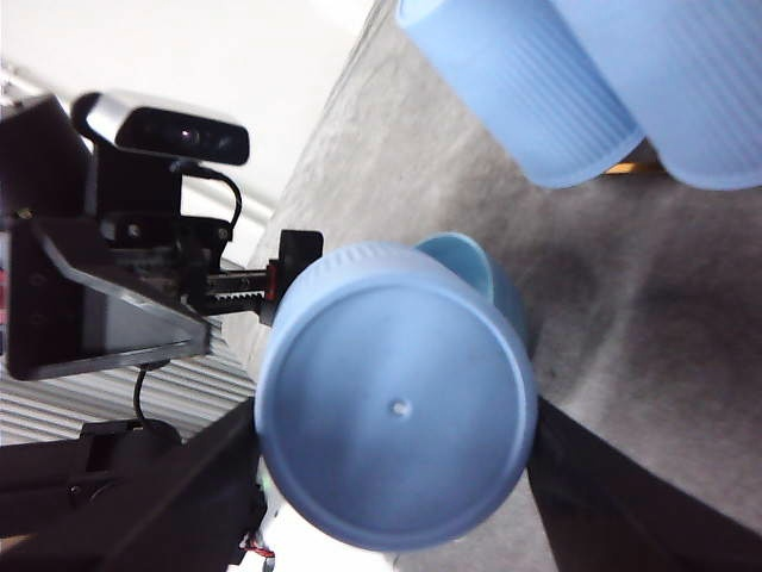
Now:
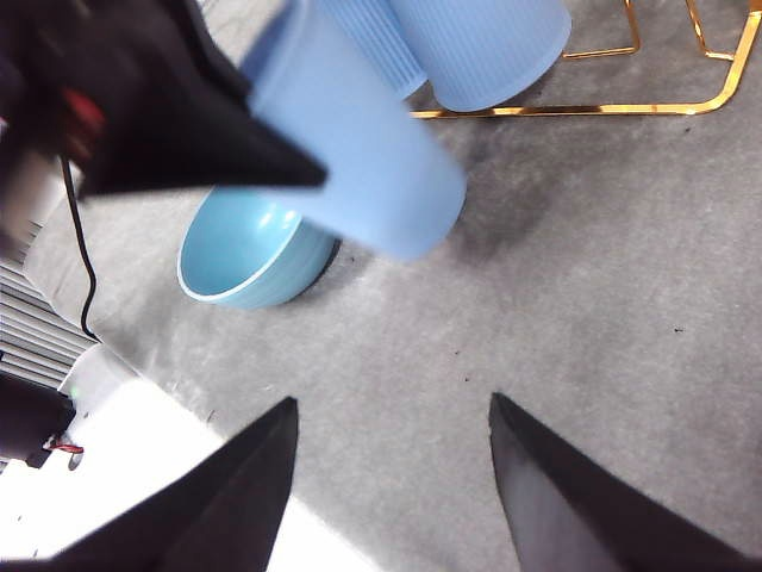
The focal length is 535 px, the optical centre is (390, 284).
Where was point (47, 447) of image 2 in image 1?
[242, 546]
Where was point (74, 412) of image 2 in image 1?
[265, 508]
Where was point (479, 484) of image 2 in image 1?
out of view
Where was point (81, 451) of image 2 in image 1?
[273, 555]
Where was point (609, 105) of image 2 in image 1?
out of view
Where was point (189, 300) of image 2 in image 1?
hidden
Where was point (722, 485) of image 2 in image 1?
out of view
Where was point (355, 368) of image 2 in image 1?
hidden
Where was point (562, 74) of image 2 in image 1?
out of view
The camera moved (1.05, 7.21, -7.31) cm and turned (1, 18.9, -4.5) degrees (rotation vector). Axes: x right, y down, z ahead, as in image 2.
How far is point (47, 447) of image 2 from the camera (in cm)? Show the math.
Same point in image 1: (242, 546)
Lens distortion: small
Without the rotation = (242, 546) rotated by (-1, -18.9, 4.5) degrees = (-5, 583)
Parallax in y = 583 - 447 = 136 px
Pixels from centre = 583 - 284 = 299 px
Depth = (focal length * move down - pixels from centre * move ahead) / parallax = (535 * 7.21 - 299 * (-7.31)) / 136 = (3857.35 - (-2185.69)) / 136 = 6043.04 / 136 = 44.4 cm
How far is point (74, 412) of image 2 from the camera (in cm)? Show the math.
Same point in image 1: (265, 508)
Lens distortion: small
Without the rotation = (265, 508) rotated by (-1, -18.9, 4.5) degrees = (31, 535)
Parallax in y = 535 - 412 = 123 px
Pixels from centre = 535 - 284 = 251 px
Depth = (focal length * move down - pixels from centre * move ahead) / parallax = (535 * 7.21 - 251 * (-7.31)) / 123 = (3857.35 - (-1834.81)) / 123 = 5692.16 / 123 = 46.3 cm
